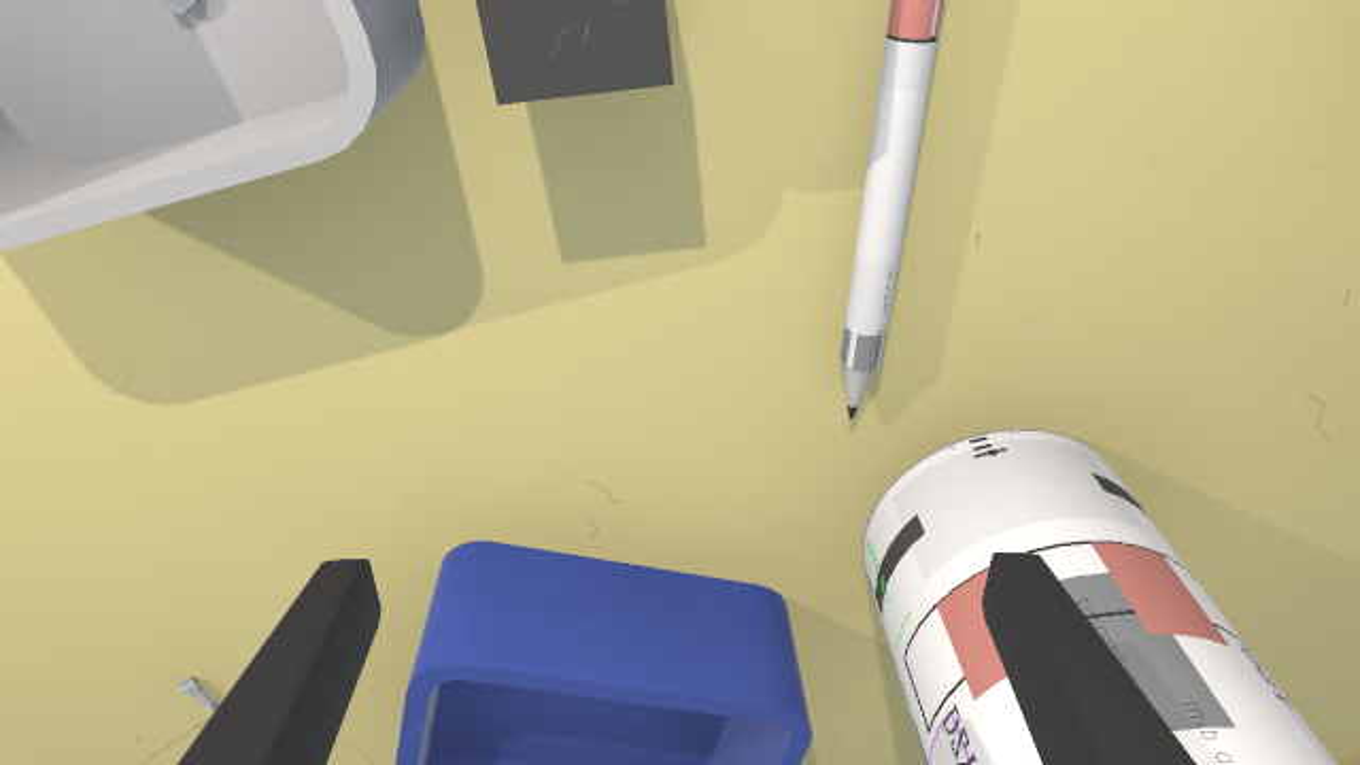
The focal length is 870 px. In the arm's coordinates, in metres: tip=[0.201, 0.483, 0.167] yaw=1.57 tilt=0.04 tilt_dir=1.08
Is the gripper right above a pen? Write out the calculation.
Pen: at (887, 188)
Spot straight below the gripper: (659, 209)
Gap right in the image ≈ 0.049 m
Gap up in the image ≈ 0.007 m
Image right, in the arm's axes = (cos(yaw), sin(yaw)) = (cos(1.57), sin(1.57)) = (0.001, 1.000)
Image up, in the arm's axes = (-sin(yaw), cos(yaw)) = (-1.000, 0.001)
Move = gap right × image right + gap up × image up = 0.049 × (0.001, 1.000) + 0.007 × (-1.000, 0.001) = (-0.007, 0.049) m
Goal = tip + move = (0.201, 0.483) + (-0.007, 0.049) = (0.194, 0.532) m
Length of the move = √((-0.007)² + 0.049²) = 0.049 m
Lined up (within 0.02 m)? 0.049 ≥ 0.02, so no
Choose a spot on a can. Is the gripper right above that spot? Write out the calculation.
Can: at (1103, 570)
Spot straight below the gripper: (659, 209)
Gap right in the image ≈ 0.092 m
Gap up in the image ≈ -0.062 m
Image right, in the arm's axes = (cos(yaw), sin(yaw)) = (cos(1.57), sin(1.57)) = (0.001, 1.000)
Image up, in the arm's axes = (-sin(yaw), cos(yaw)) = (-1.000, 0.001)
Move = gap right × image right + gap up × image up = 0.092 × (0.001, 1.000) + (-0.062) × (-1.000, 0.001) = (0.062, 0.092) m
Goal = tip + move = (0.201, 0.483) + (0.062, 0.092) = (0.263, 0.575) m
Length of the move = √(0.062² + 0.092²) = 0.111 m
Lined up (within 0.02 m)? 0.111 ≥ 0.02, so no
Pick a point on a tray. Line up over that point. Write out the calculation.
Tray: at (600, 655)
Spot straight below the gripper: (659, 209)
Gap right in the image ≈ -0.019 m
Gap up in the image ≈ -0.107 m
Image right, in the arm's axes = (cos(yaw), sin(yaw)) = (cos(1.57), sin(1.57)) = (0.001, 1.000)
Image up, in the arm's axes = (-sin(yaw), cos(yaw)) = (-1.000, 0.001)
Move = gap right × image right + gap up × image up = -0.019 × (0.001, 1.000) + (-0.107) × (-1.000, 0.001) = (0.107, -0.019) m
Goal = tip + move = (0.201, 0.483) + (0.107, -0.019) = (0.308, 0.464) m
Length of the move = √(0.107² + (-0.019)²) = 0.109 m
Lined up before the move (within 0.02 m)? 0.109 ≥ 0.02, so no
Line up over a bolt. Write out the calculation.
Bolt: at (198, 693)
Spot straight below the gripper: (659, 209)
Gap right in the image ≈ -0.148 m
Gap up in the image ≈ -0.154 m
Image right, in the arm's axes = (cos(yaw), sin(yaw)) = (cos(1.57), sin(1.57)) = (0.001, 1.000)
Image up, in the arm's axes = (-sin(yaw), cos(yaw)) = (-1.000, 0.001)
Move = gap right × image right + gap up × image up = -0.148 × (0.001, 1.000) + (-0.154) × (-1.000, 0.001) = (0.154, -0.148) m
Goal = tip + move = (0.201, 0.483) + (0.154, -0.148) = (0.355, 0.335) m
Length of the move = √(0.154² + (-0.148)²) = 0.214 m
Lined up before the move (within 0.02 m)? 0.214 ≥ 0.02, so no
